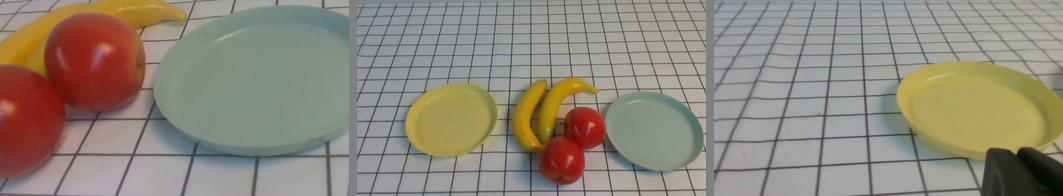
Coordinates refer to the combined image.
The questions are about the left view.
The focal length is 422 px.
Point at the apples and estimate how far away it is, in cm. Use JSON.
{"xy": [23, 119], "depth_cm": 29.4}
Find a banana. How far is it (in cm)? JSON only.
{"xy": [139, 5], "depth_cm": 45.0}
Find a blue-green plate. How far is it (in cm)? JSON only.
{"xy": [272, 77], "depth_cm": 36.9}
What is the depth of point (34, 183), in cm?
33.1
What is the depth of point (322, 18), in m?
0.403
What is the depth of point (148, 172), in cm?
31.7
